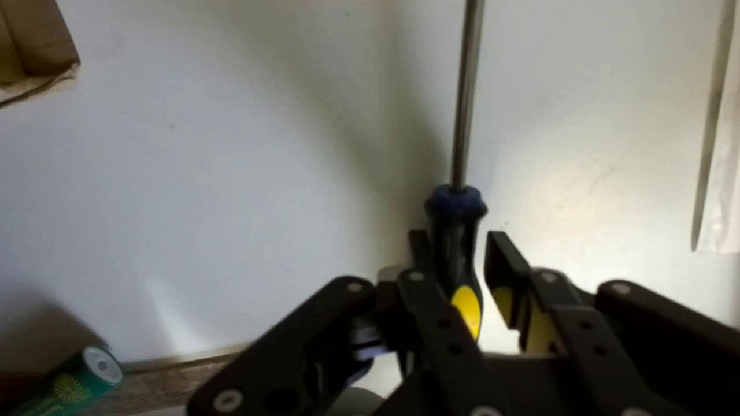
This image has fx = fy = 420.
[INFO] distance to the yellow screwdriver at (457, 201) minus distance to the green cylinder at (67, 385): -3.9 cm
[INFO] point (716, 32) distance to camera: 15.8 cm
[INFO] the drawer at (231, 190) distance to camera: 18.2 cm
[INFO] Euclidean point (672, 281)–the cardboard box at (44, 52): 28.0 cm
